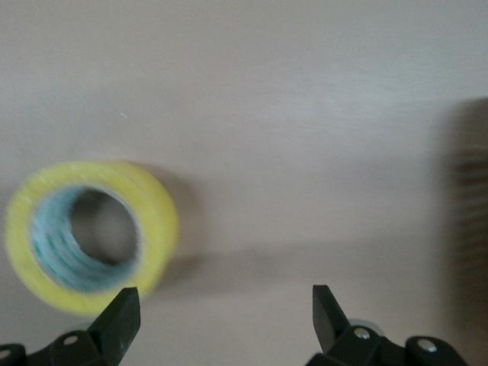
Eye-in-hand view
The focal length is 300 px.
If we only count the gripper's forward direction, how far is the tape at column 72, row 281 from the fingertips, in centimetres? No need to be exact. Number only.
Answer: 5
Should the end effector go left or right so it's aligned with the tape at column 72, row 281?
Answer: left
